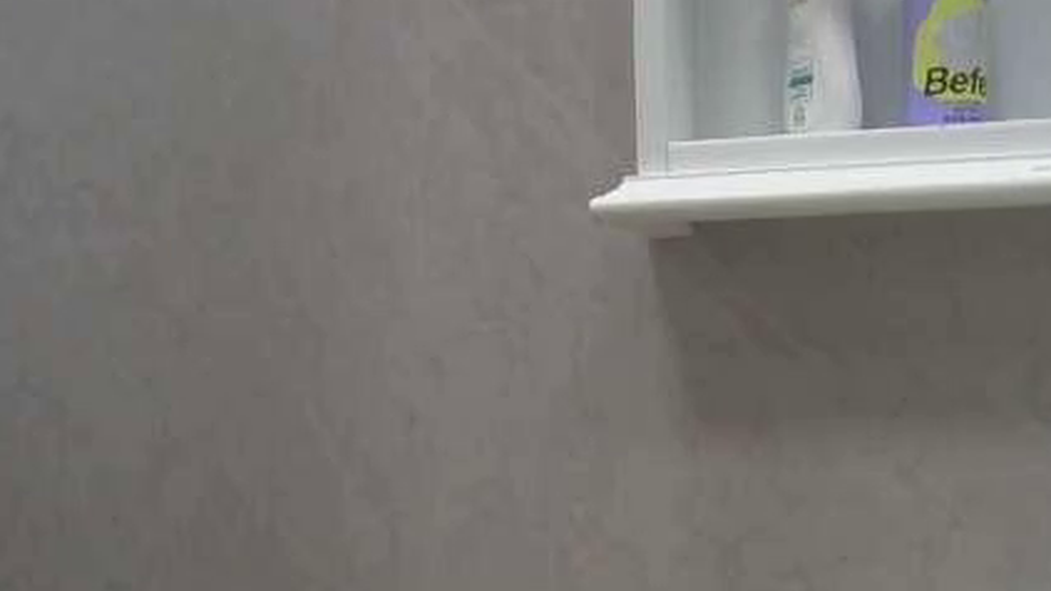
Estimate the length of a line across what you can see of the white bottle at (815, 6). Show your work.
Actual size ≈ 3.5 cm
Edges: (788, 6), (850, 6)
Apparent size = 850 - 788 = 62 px
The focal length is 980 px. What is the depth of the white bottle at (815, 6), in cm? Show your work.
Depth = focal length × actual size / apparent size = 980 × 3.5 / 62 = 55.3 cm
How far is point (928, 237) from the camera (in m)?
0.585
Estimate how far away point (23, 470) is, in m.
0.770
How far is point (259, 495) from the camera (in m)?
0.719
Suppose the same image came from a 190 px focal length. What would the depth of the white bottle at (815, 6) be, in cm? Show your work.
Depth = focal length × actual size / apparent size = 190 × 3.5 / 62 = 10.7 cm
